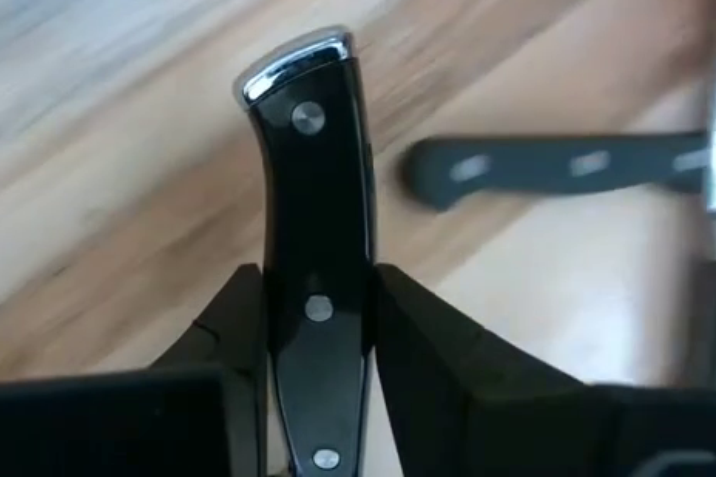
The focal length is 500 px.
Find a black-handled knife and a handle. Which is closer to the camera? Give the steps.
Black-handled knife: at (452, 167), depth: about 14.6 cm
Handle: at (298, 91), depth: about 9.0 cm
Compare the depths: 9.0 < 14.6
Answer: handle
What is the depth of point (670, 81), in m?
0.173
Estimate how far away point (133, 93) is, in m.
0.131
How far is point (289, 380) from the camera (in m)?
0.102
